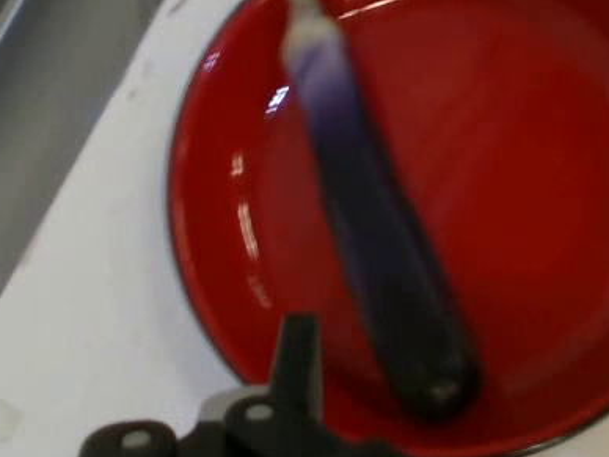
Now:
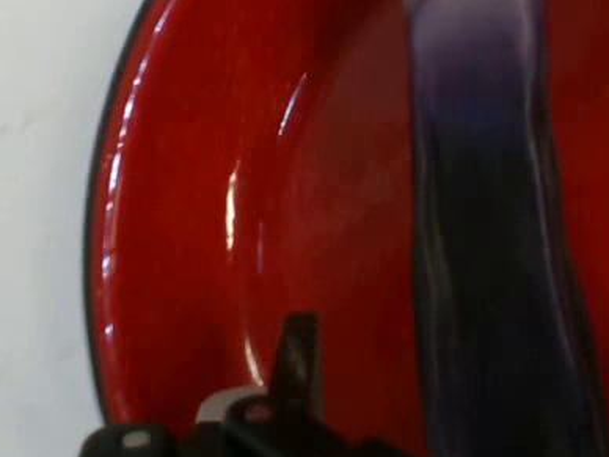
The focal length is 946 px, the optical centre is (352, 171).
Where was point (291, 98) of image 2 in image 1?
[257, 154]
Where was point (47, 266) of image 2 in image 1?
[148, 272]
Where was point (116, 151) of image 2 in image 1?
[174, 190]
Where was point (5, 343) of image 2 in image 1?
[132, 318]
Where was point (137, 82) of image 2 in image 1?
[179, 156]
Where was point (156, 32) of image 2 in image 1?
[184, 131]
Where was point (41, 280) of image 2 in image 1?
[146, 281]
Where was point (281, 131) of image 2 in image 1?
[255, 171]
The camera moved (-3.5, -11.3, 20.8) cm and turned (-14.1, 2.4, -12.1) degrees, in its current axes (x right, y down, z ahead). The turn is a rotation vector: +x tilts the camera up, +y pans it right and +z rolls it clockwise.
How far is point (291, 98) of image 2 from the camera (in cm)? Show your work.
Same point in image 1: (257, 154)
Lens distortion: small
Corrected for the turn = (257, 154) rotated by (14.1, -2.4, 12.1) degrees = (244, -109)
Shift in y = -109 − 98 = -207 px
Pixels from centre = -109 − 171 = -280 px
Depth = (focal length × move down − pixels from centre × move ahead) / shift = (946 × (-11.3) − (-280) × 20.8) / (-207) = (-10689.8 − (-5824)) / (-207) = -4865.8 / (-207) = 23.5 cm
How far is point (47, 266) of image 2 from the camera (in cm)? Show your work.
Same point in image 1: (148, 272)
Lens distortion: small
Corrected for the turn = (148, 272) rotated by (14.1, -2.4, 12.1) degrees = (112, -11)
Shift in y = -11 − 266 = -277 px
Pixels from centre = -11 − 171 = -182 px
Depth = (focal length × move down − pixels from centre × move ahead) / shift = (946 × (-11.3) − (-182) × 20.8) / (-277) = (-10689.8 − (-3785.6)) / (-277) = -6904.2 / (-277) = 24.9 cm
